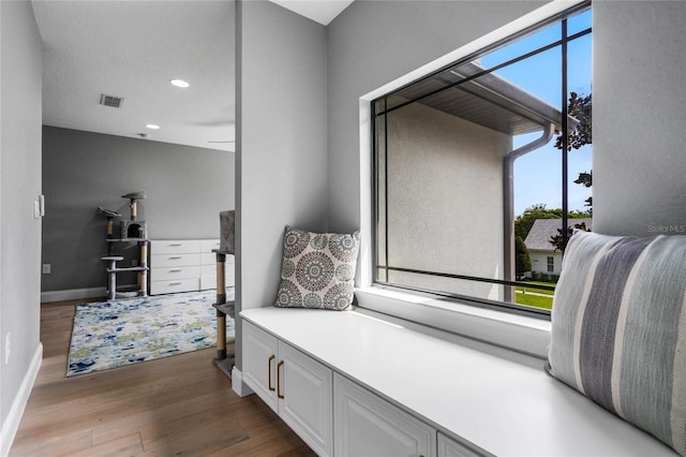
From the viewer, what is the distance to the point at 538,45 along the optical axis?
145 centimetres

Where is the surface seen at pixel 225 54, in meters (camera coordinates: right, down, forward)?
(-0.97, -1.43, 2.85)

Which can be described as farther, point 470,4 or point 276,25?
point 276,25

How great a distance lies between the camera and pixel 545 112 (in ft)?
4.75

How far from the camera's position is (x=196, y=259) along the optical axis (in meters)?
5.32

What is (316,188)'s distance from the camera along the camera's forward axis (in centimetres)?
237

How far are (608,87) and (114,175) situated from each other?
5902 mm

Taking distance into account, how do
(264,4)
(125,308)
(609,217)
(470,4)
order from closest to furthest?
(609,217)
(470,4)
(264,4)
(125,308)

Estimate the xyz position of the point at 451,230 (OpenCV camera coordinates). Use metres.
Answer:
(0.59, 0.01, 1.86)

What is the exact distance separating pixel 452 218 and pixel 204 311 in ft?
10.5

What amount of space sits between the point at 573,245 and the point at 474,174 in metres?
0.75

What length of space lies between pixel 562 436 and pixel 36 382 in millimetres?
2892

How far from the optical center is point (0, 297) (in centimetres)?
152

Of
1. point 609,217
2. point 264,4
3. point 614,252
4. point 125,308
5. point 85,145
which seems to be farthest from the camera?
point 85,145

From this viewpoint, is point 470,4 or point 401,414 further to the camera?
point 470,4

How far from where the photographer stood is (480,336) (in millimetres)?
1415

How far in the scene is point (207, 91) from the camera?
11.7ft

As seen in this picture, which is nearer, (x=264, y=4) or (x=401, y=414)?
(x=401, y=414)

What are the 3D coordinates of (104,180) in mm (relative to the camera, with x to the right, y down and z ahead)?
(-3525, -705, 5105)

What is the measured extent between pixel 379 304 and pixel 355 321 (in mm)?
201

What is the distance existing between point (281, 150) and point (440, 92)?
1.00 meters

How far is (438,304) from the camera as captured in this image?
1.67 meters

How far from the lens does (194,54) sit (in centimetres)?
281
